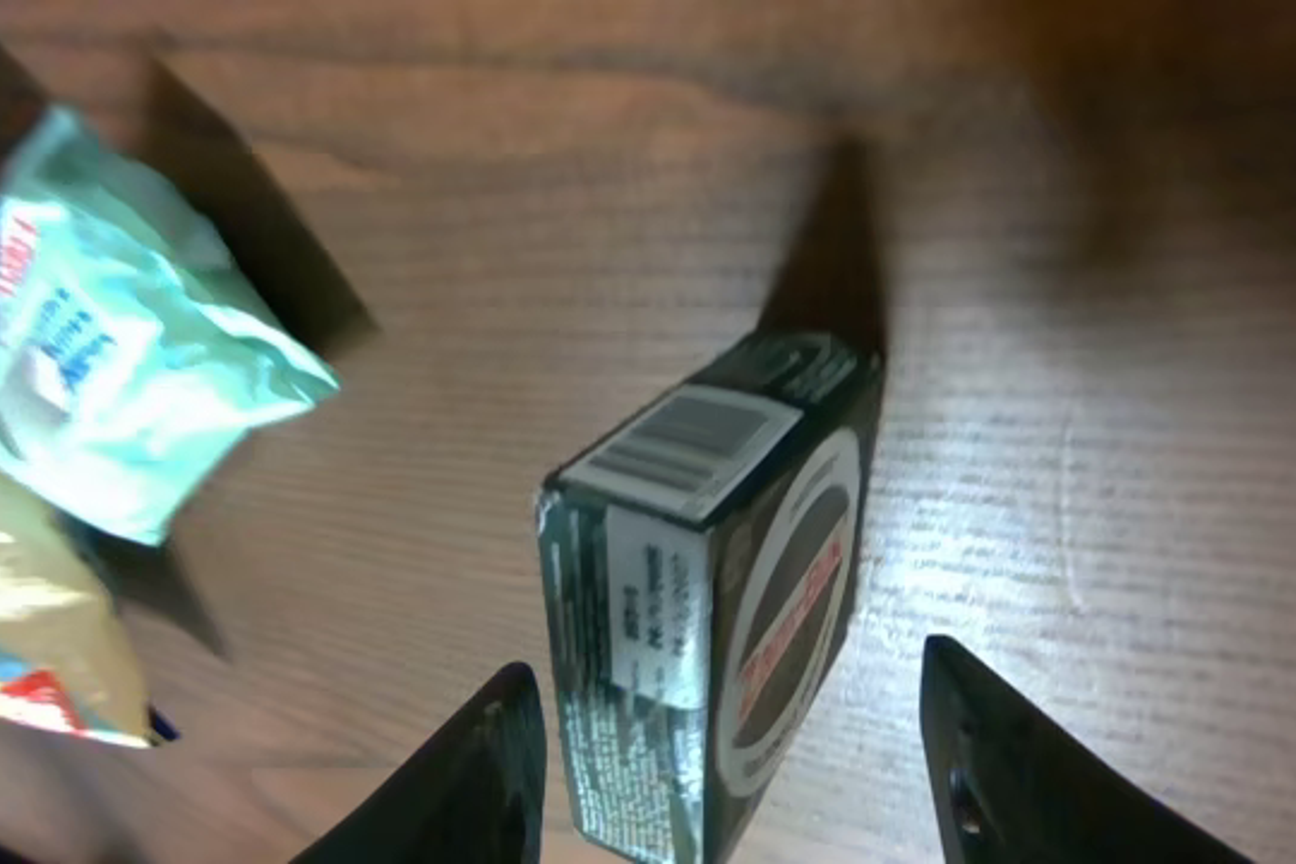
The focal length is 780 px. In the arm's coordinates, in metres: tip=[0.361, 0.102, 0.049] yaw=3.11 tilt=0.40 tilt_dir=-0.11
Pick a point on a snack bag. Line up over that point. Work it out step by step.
Snack bag: at (145, 361)
Spot straight below the gripper: (704, 714)
Gap right in the image: about -0.141 m
Gap up in the image: about 0.019 m
Image right, in the arm's axes = (cos(yaw), sin(yaw)) = (cos(3.11), sin(3.11)) = (-1.000, 0.032)
Image up, in the arm's axes = (-sin(yaw), cos(yaw)) = (-0.032, -1.000)
Move = gap right * image right + gap up * image up = -0.141 * (-1.000, 0.032) + 0.019 * (-0.032, -1.000) = (0.140, -0.024) m
Goal = tip + move = (0.361, 0.102) + (0.140, -0.024) = (0.501, 0.078) m
Distance to move = sqrt(0.140^2 + (-0.024)^2) = 0.142 m
Lined up already (within 0.02 m)? 0.142 >= 0.02, so no
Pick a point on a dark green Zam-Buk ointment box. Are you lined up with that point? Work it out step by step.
Dark green Zam-Buk ointment box: at (699, 514)
Spot straight below the gripper: (704, 714)
Gap right in the image: about 0.000 m
Gap up in the image: about 0.029 m
Image right, in the arm's axes = (cos(yaw), sin(yaw)) = (cos(3.11), sin(3.11)) = (-1.000, 0.032)
Image up, in the arm's axes = (-sin(yaw), cos(yaw)) = (-0.032, -1.000)
Move = gap right * image right + gap up * image up = 0.000 * (-1.000, 0.032) + 0.029 * (-0.032, -1.000) = (-0.001, -0.029) m
Goal = tip + move = (0.361, 0.102) + (-0.001, -0.029) = (0.360, 0.073) m
Distance to move = sqrt((-0.001)^2 + (-0.029)^2) = 0.029 m
Lined up (within 0.02 m)? 0.029 >= 0.02, so no
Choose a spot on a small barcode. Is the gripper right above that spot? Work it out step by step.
Small barcode: at (682, 454)
Spot straight below the gripper: (704, 714)
Gap right in the image: about -0.006 m
Gap up in the image: about 0.030 m
Image right, in the arm's axes = (cos(yaw), sin(yaw)) = (cos(3.11), sin(3.11)) = (-1.000, 0.032)
Image up, in the arm's axes = (-sin(yaw), cos(yaw)) = (-0.032, -1.000)
Move = gap right * image right + gap up * image up = -0.006 * (-1.000, 0.032) + 0.030 * (-0.032, -1.000) = (0.005, -0.030) m
Goal = tip + move = (0.361, 0.102) + (0.005, -0.030) = (0.366, 0.072) m
Distance to move = sqrt(0.005^2 + (-0.030)^2) = 0.030 m
Lined up (within 0.02 m)? 0.030 >= 0.02, so no
